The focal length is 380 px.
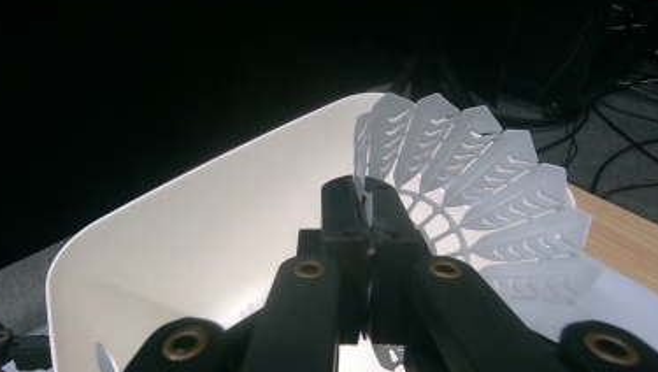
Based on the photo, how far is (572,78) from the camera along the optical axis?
131.8 cm

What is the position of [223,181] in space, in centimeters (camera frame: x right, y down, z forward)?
(-7.6, -0.3, 27.3)

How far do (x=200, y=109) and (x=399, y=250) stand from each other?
1259 millimetres

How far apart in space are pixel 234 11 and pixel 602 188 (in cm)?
128.4

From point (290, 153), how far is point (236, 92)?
41.25 inches

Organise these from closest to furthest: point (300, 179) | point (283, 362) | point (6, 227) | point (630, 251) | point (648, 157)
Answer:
1. point (283, 362)
2. point (300, 179)
3. point (630, 251)
4. point (6, 227)
5. point (648, 157)

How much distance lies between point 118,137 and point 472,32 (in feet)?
3.98

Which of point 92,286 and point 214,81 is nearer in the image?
point 92,286

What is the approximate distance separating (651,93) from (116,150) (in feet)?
6.58

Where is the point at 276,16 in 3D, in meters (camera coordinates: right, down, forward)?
(-0.167, -0.536, 1.203)

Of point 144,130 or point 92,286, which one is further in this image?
point 144,130

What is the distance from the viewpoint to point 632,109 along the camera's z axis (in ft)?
4.95

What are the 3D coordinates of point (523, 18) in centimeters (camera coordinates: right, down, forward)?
(63.7, -54.9, 126.6)

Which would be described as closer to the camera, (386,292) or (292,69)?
(386,292)

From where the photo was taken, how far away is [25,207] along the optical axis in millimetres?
1091

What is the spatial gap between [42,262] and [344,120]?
142.1 cm

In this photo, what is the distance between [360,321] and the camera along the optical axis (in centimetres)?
8.3

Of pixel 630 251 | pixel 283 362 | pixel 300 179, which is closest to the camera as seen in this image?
pixel 283 362

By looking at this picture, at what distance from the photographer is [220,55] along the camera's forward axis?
1.17 metres

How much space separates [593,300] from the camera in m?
0.31

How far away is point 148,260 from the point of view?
10.38 inches

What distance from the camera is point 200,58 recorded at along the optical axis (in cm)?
114.2

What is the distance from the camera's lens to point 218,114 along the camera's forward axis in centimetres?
127.6
